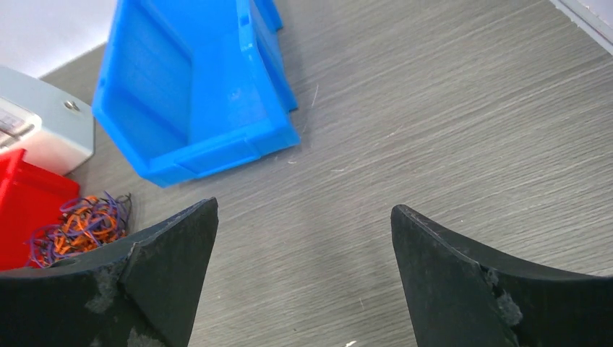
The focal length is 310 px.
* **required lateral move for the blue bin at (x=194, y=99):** left
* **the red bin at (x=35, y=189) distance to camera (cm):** 33.9
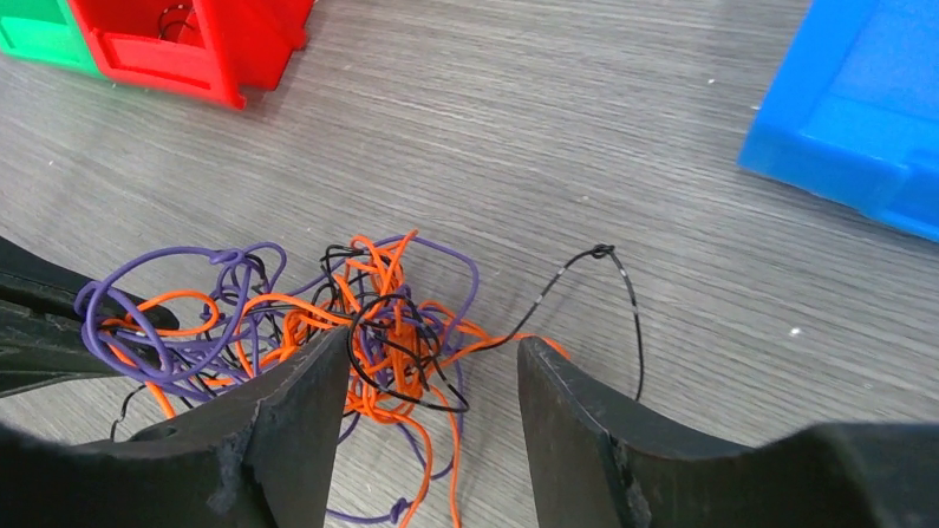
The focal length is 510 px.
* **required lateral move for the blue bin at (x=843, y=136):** right
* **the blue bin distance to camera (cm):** 14.1
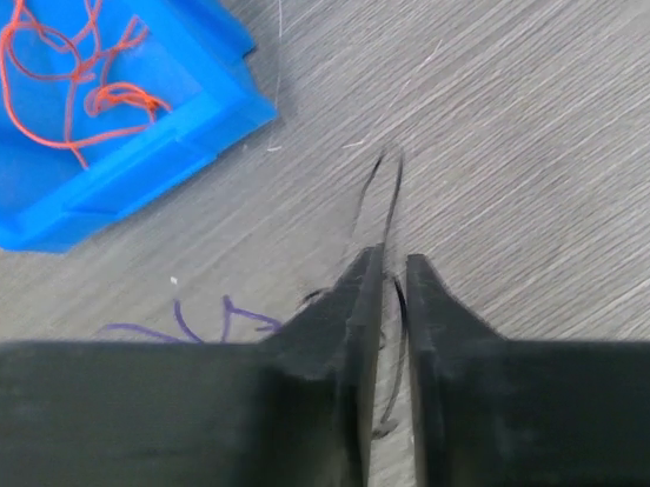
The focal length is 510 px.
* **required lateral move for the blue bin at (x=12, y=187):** left
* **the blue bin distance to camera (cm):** 26.4
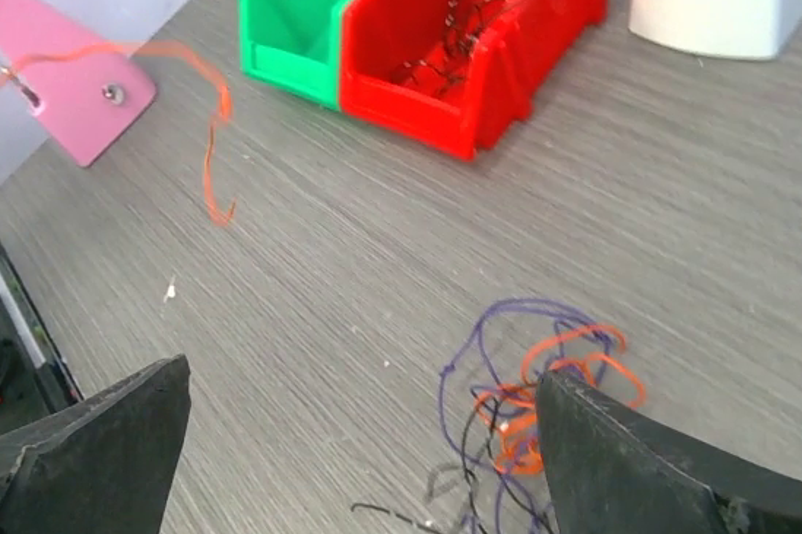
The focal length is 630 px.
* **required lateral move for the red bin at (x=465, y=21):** right
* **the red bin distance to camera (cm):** 47.1
